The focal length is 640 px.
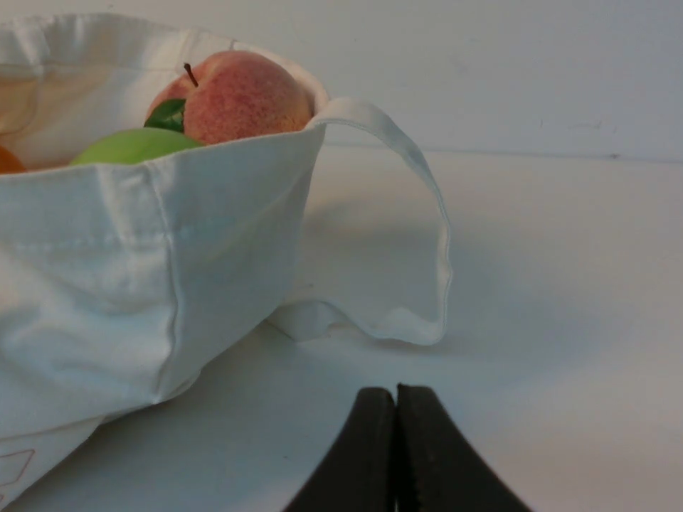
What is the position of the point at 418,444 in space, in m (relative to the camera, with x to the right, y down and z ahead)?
(0.011, 0.027, 0.091)

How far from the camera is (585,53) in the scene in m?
0.52

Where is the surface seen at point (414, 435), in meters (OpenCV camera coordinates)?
(0.011, 0.026, 0.094)

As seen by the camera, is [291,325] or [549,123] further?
[549,123]

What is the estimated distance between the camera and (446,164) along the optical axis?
550 mm

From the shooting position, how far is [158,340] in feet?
0.74

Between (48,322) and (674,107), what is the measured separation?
508 mm

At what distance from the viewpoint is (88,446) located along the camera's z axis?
30.6 cm

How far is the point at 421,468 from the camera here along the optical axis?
8.5cm

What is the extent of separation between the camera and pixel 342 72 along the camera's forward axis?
55.2 centimetres

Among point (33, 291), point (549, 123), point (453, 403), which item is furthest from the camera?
point (549, 123)

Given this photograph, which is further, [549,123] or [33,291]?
[549,123]

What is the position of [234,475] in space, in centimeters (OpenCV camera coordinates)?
(-4.8, 9.8, 29.0)

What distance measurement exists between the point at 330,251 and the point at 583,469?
0.723ft

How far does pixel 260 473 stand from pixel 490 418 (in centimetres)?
11.3

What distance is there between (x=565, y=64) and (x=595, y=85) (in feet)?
0.10

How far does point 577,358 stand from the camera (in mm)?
345

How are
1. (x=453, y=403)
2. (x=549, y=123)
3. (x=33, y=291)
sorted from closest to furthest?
(x=33, y=291)
(x=453, y=403)
(x=549, y=123)

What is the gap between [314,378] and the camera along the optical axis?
340 millimetres

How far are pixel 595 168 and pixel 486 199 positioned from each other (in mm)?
116

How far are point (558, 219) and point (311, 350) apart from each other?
22.4cm

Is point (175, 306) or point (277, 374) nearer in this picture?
point (175, 306)

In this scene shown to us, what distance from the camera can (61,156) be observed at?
32.7 centimetres
